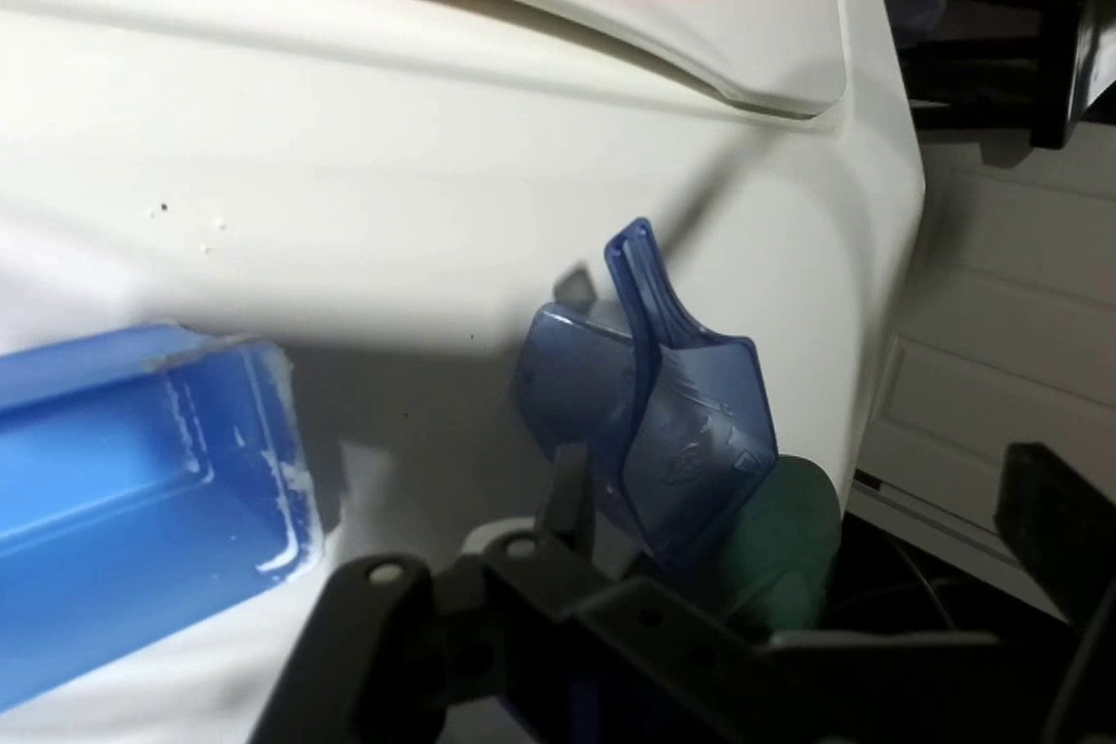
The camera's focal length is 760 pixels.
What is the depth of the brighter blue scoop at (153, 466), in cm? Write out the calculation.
Physical span ≈ 7.1 cm
Edges: (153, 326), (153, 643)
Apparent span = 643 − 326 = 317 px
Distance from the camera = focal length × physical span / apparent span = 760 × 7.1 / 317 = 17.0 cm
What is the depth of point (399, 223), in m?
0.224
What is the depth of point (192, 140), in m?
0.180
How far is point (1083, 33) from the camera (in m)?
1.204
